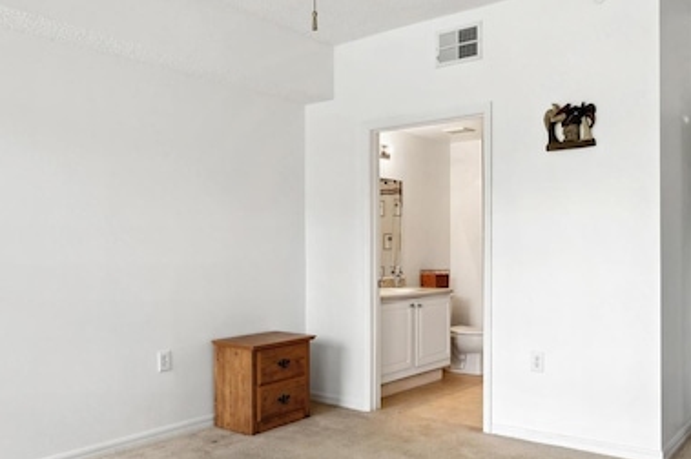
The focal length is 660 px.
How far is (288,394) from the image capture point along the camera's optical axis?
4.41 meters

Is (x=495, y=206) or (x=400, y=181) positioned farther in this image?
(x=400, y=181)

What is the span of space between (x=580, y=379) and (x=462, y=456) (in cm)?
82

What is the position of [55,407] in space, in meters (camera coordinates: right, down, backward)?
(-1.55, 0.96, -3.62)

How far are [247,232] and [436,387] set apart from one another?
2145 mm

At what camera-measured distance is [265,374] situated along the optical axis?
14.0 feet

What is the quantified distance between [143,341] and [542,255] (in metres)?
2.46

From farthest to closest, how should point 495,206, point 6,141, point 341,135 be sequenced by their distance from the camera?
point 341,135 → point 495,206 → point 6,141

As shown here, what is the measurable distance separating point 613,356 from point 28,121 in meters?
3.40

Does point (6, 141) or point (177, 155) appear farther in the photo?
point (177, 155)

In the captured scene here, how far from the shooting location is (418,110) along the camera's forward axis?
4529mm

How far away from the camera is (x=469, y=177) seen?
278 inches

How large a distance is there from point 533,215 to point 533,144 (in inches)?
17.0

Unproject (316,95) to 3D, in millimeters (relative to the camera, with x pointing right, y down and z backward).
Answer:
(-209, -984, -4958)

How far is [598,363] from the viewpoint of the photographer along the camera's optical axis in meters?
3.69

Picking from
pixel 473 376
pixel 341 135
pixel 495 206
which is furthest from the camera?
pixel 473 376

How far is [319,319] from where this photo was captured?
5118 millimetres

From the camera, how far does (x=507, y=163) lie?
4.10 metres

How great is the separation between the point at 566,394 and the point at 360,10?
2.69 meters

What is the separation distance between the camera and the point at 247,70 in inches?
173

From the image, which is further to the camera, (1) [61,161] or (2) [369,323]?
(2) [369,323]

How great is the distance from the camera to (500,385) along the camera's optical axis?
407 centimetres

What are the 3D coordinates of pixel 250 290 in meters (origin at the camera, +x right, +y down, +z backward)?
(-0.67, 0.44, -4.73)
